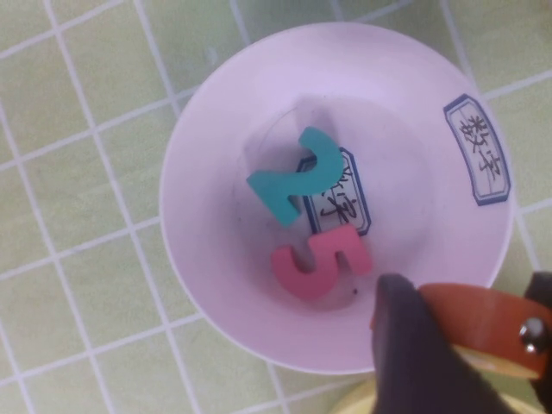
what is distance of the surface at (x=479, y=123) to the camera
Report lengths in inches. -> The surface at (x=479, y=123) is at a depth of 7.0in.
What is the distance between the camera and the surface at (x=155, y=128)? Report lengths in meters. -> Seen from the camera, the surface at (x=155, y=128) lies at a depth of 0.238m.
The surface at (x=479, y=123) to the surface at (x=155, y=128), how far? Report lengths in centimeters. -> In the real scene, the surface at (x=479, y=123) and the surface at (x=155, y=128) are separated by 13.7cm, point to point.
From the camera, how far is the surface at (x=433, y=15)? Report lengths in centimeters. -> In camera coordinates, the surface at (x=433, y=15) has a depth of 21.7cm.
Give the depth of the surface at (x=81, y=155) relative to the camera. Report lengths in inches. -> The surface at (x=81, y=155) sits 9.6in from the camera.
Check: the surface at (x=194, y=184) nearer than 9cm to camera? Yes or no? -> No
